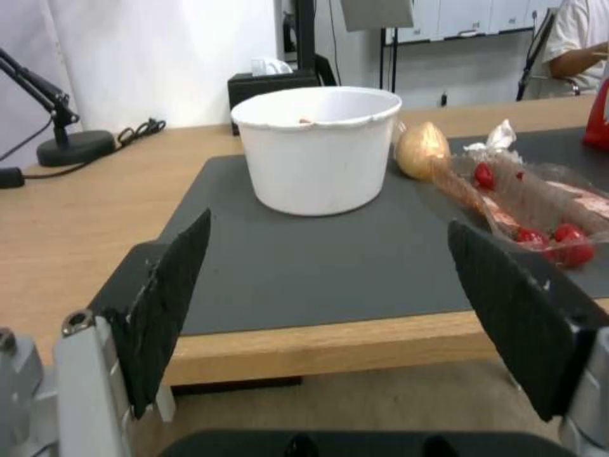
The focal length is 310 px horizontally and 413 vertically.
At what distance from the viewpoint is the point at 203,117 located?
2.729 feet

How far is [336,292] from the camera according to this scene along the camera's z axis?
0.935ft

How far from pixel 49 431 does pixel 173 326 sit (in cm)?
3.4

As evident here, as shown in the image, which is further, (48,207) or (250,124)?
(48,207)

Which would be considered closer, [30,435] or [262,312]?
[30,435]

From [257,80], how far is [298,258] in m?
0.464

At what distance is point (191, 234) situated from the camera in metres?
0.112

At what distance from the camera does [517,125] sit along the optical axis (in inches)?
25.91

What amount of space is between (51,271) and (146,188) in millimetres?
193

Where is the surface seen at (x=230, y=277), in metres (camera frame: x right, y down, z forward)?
(-0.073, 0.037, 0.310)

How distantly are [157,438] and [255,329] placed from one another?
1026mm

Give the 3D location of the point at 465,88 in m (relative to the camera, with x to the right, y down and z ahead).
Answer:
(1.557, -1.005, 2.945)

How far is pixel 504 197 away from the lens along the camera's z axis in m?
0.389

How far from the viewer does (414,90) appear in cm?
292.4

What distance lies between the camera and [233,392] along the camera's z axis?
1157mm

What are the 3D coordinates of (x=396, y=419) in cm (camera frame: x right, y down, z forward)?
(31.5, 48.8, 104.4)

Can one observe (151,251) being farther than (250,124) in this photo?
No

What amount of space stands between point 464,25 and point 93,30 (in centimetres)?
281.7

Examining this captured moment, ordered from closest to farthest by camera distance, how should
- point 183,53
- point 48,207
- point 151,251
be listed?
1. point 151,251
2. point 48,207
3. point 183,53

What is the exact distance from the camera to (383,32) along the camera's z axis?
8.283 ft

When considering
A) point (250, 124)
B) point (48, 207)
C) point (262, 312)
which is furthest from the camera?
point (48, 207)

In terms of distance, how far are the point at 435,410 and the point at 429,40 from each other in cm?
239.6

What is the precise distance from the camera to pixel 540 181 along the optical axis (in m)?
0.349
